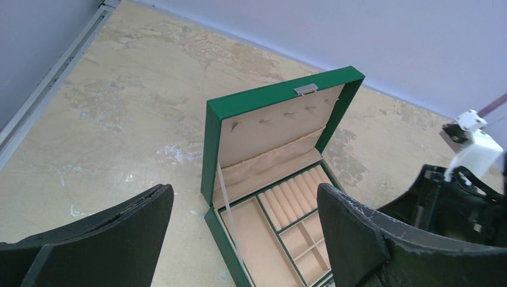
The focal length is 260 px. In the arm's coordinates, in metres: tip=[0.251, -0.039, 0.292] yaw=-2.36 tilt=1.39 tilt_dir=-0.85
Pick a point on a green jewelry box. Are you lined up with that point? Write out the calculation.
Green jewelry box: pixel (271, 122)
Going straight down, the gripper lands at: (190, 257)
Offset right in the image ≈ 0.066 m
Offset up in the image ≈ 0.143 m
Image right, in the arm's axes = (cos(yaw), sin(yaw)) = (cos(-2.36), sin(-2.36)) = (-0.710, -0.704)
Image up, in the arm's axes = (-sin(yaw), cos(yaw)) = (0.704, -0.710)
Move = offset right · image right + offset up · image up = 0.066 · (-0.710, -0.704) + 0.143 · (0.704, -0.710) = (0.054, -0.148) m
Target = tip + move = (0.251, -0.039) + (0.054, -0.148) = (0.305, -0.187) m
Length of the move = √(0.054² + (-0.148)²) = 0.158 m
Lined up (within 0.02 m)? 0.158 ≥ 0.02, so no
